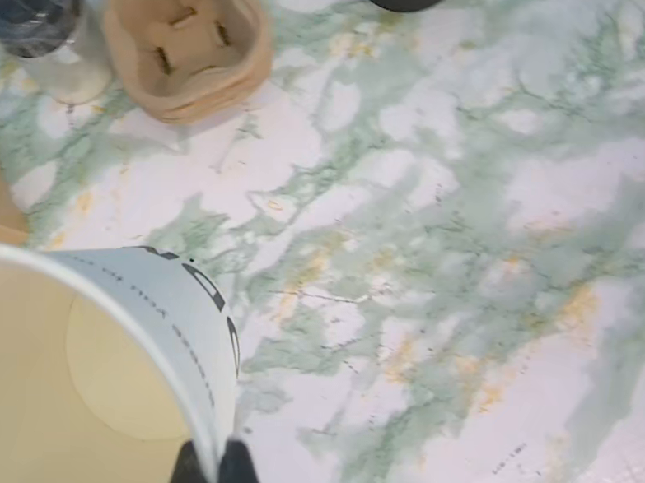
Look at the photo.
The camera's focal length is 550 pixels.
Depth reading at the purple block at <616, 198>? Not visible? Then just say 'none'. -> none
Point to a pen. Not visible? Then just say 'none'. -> none
How far away does the spot at pixel <339, 190> sit from the point where this was shot? -> 41.8 cm
Any table in view? -> Yes
